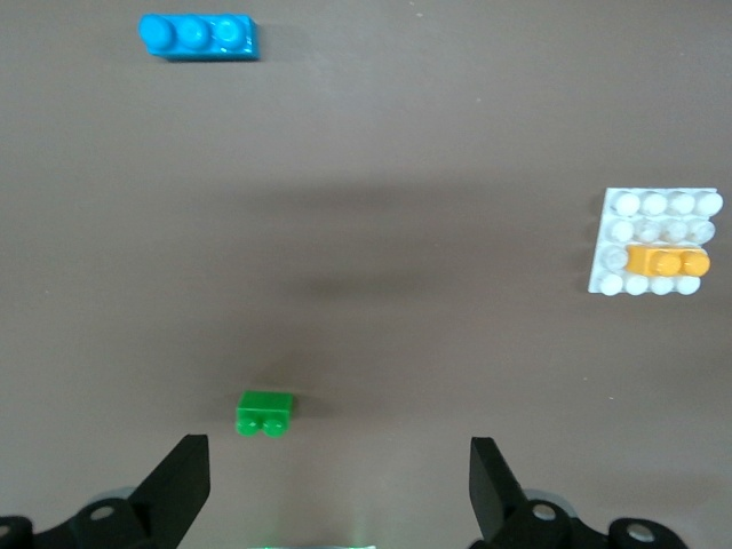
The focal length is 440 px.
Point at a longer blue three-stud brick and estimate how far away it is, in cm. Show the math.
Location: (199, 37)
Edge pixels: (141, 37), (256, 37)
Apparent size = 256 - 141 = 115 px
Real size: about 9.9 cm
Distance = focal length * real size / apparent size = 440 * 9.9 / 115 = 37.9 cm
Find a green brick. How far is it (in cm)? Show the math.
Location: (265, 412)
Edge pixels: (237, 412), (289, 416)
Apparent size = sqrt((289 - 237)^2 + (416 - 412)^2) = 52 px
Real size: about 6.4 cm
Distance = focal length * real size / apparent size = 440 * 6.4 / 52 = 54.2 cm
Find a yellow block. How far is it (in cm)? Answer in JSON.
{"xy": [646, 260], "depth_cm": 49.0}
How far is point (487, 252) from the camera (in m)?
0.522
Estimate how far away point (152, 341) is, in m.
0.542
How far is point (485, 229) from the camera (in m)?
0.512
